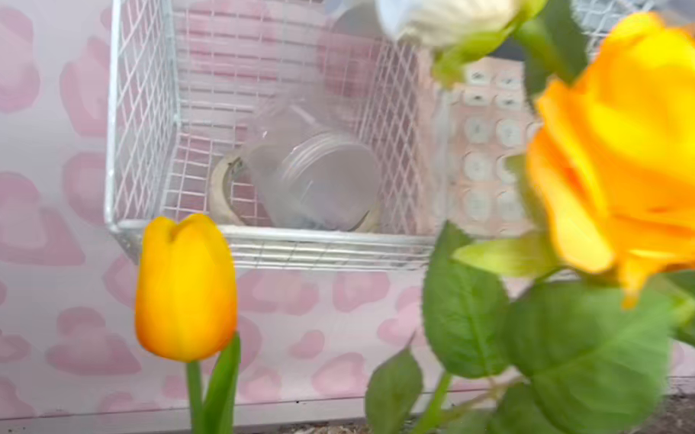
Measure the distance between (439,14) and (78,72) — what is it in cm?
28.8

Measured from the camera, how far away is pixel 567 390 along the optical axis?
13.7 cm

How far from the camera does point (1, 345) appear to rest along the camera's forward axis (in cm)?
43.0

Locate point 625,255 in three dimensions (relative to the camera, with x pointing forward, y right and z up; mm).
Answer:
(106, 60, -7)

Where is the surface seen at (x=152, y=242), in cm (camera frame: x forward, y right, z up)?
(16.0, -5.8, -0.7)

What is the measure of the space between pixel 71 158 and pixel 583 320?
1.101 ft

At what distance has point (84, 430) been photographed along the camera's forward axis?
46.2cm

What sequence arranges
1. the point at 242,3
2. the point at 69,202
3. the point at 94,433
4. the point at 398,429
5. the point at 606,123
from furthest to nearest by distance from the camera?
1. the point at 94,433
2. the point at 69,202
3. the point at 242,3
4. the point at 398,429
5. the point at 606,123

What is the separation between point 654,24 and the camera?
0.115 metres

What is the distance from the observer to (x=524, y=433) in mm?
153

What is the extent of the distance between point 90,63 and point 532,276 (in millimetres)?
296

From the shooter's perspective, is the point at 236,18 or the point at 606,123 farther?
the point at 236,18

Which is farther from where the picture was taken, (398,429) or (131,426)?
(131,426)

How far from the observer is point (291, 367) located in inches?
19.49

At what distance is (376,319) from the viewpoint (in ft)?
1.566

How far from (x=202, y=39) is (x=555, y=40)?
0.820 feet

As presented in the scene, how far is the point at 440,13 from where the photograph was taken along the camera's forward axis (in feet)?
0.344

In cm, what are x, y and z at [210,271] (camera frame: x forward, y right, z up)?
(16.1, -4.1, -1.5)

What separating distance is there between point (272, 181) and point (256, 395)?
321 mm

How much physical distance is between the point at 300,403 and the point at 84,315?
0.202 metres

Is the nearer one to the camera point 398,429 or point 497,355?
point 497,355

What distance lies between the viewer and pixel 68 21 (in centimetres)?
30.5

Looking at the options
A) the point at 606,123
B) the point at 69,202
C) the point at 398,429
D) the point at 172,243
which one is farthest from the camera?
the point at 69,202
